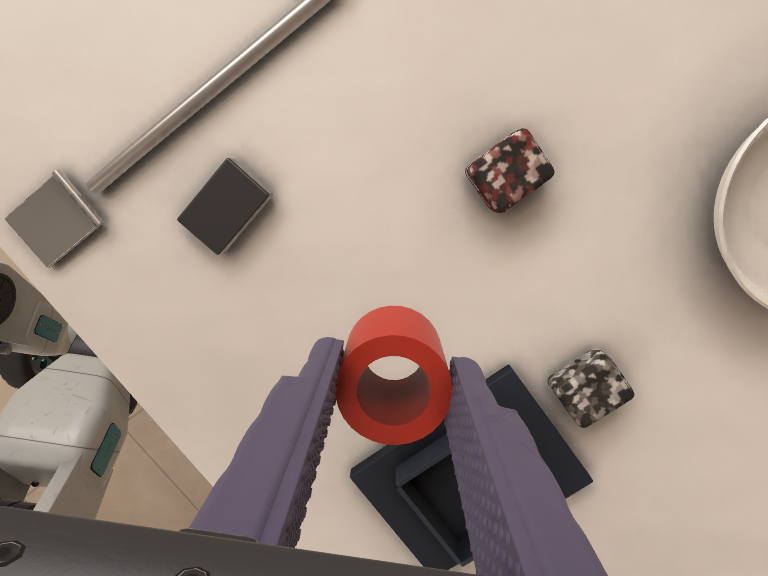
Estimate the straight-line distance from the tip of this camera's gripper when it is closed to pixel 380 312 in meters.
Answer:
0.029

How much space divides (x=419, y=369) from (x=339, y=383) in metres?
0.054

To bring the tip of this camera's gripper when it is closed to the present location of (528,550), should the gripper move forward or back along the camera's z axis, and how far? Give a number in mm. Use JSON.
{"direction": "back", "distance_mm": 110}

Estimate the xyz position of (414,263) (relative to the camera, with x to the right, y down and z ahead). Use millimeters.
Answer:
(18, -14, 291)

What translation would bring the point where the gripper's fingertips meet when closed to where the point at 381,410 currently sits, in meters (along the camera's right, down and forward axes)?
(-0.005, 0.014, -0.004)

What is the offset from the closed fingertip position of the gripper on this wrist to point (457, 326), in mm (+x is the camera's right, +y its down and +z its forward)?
(40, -13, 93)

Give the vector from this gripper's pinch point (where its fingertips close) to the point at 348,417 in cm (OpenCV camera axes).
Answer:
(-1.7, 1.4, -1.5)

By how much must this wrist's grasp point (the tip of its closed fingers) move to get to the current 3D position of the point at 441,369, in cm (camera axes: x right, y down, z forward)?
(1.7, -0.5, -1.9)

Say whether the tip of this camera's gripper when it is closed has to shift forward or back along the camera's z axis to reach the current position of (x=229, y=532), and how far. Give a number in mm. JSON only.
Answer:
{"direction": "back", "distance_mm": 118}

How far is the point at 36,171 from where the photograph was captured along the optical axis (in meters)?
0.285

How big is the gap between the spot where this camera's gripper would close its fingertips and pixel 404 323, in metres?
0.022

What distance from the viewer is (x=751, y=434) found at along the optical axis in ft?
1.010

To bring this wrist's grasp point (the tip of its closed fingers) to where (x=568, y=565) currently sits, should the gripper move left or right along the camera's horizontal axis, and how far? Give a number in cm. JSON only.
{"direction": "right", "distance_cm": 3.0}

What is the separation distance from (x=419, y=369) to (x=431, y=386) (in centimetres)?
4.3

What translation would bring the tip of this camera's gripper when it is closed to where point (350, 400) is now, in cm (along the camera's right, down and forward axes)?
(-1.7, 0.7, -1.6)

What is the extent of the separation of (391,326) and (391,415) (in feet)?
0.118

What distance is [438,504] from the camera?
311 mm

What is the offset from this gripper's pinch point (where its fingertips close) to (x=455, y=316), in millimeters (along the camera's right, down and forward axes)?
(38, -19, 92)

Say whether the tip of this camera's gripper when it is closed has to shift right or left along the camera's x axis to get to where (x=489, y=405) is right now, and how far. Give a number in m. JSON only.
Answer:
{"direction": "right", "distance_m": 0.029}

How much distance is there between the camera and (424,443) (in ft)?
0.994
